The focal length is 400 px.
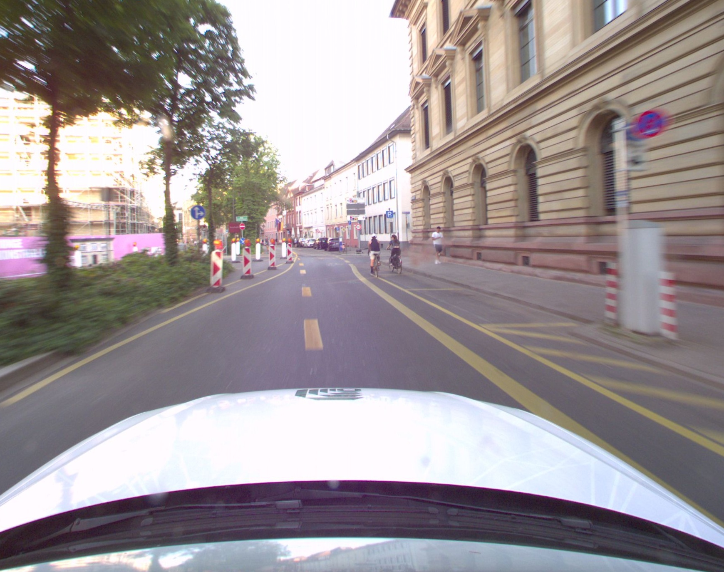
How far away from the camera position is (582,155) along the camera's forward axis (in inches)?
430

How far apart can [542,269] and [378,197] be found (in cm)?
3294

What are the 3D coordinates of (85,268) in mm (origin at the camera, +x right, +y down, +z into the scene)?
(-15406, -925, 21036)

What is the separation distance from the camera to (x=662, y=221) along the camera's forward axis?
8840 millimetres

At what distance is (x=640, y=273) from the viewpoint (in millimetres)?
9376

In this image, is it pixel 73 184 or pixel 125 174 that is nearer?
pixel 73 184

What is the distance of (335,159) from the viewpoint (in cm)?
6359

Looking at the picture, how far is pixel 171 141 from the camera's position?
38.9ft

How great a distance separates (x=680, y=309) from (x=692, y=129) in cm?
339

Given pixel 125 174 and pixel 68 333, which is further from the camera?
pixel 125 174

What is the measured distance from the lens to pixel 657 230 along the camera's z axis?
901 centimetres

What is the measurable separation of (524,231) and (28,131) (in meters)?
14.0

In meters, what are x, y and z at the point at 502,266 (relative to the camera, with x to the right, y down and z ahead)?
(5.00, -0.77, 15.19)

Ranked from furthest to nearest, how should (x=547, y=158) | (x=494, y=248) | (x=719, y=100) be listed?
1. (x=494, y=248)
2. (x=547, y=158)
3. (x=719, y=100)

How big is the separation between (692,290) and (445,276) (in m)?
7.22

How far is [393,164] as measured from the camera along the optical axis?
39091mm

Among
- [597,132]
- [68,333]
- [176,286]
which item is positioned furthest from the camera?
[597,132]

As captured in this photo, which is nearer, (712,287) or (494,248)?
(712,287)

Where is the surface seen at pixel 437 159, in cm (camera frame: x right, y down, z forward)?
(394, -668, 2130)

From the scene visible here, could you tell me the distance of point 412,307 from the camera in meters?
8.98

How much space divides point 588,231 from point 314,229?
66121 mm

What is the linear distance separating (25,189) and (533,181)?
53.6 m

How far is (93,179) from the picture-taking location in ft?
146
